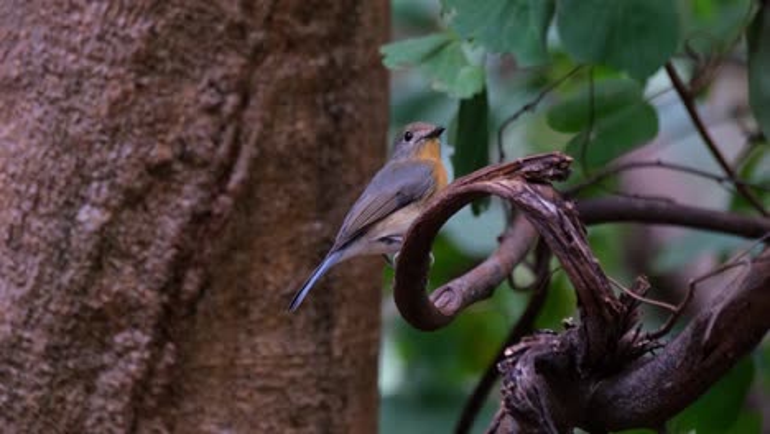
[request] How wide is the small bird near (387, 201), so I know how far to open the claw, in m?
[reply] 0.04m
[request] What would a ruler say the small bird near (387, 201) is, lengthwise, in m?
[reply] 0.15m
